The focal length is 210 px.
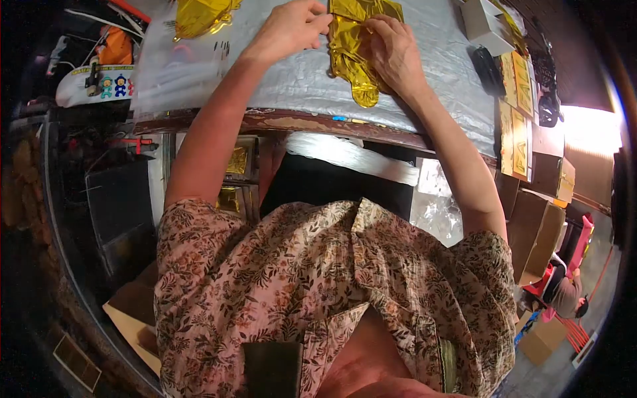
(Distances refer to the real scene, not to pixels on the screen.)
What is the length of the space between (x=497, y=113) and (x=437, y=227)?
997mm

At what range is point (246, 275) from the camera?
0.675ft

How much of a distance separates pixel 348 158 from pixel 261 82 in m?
0.270

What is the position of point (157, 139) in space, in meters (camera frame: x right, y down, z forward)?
(-0.868, -0.328, 0.850)

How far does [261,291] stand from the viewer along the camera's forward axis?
6.97 inches

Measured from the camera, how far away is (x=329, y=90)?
27.8 centimetres

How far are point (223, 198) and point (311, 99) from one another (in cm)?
66.8

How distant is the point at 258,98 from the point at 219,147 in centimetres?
10.4

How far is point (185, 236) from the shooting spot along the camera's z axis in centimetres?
19.2

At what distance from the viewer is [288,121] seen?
274 millimetres

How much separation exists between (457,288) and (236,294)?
0.280m

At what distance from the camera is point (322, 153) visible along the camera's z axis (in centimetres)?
46.0

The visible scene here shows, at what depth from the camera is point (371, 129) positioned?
0.279 metres

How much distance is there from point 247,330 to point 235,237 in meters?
0.150

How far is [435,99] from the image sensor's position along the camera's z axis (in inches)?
9.34

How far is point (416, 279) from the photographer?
220mm

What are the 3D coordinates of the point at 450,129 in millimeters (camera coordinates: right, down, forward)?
(194, -98, 233)

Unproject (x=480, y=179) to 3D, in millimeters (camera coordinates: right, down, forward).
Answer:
(247, -27, 228)
